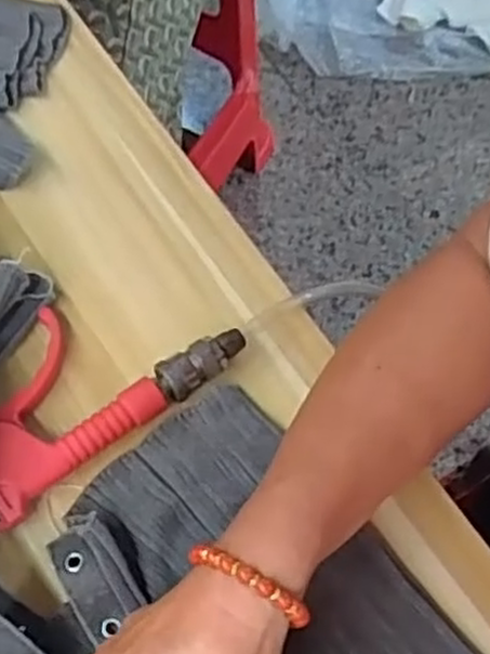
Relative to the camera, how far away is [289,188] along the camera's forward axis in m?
1.393

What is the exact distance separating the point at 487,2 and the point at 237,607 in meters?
1.436

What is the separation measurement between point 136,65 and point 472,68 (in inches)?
34.26

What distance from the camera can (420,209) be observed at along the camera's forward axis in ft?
4.503

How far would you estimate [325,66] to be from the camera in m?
1.473

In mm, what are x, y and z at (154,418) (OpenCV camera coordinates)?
(-48, 49, 432)

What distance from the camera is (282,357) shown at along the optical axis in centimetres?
45.8

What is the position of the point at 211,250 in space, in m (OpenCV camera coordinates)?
(-0.020, -0.042, 0.494)

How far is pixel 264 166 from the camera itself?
1.403 metres

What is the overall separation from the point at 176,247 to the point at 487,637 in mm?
277

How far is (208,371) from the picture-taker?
0.437 meters

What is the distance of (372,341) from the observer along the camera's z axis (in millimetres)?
381

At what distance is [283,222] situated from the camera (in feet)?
4.468

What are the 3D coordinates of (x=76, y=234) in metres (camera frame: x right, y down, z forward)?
(-0.101, -0.052, 0.501)

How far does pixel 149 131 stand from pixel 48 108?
64mm

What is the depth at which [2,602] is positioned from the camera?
1.247 feet

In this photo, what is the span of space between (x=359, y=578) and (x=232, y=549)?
10.7cm
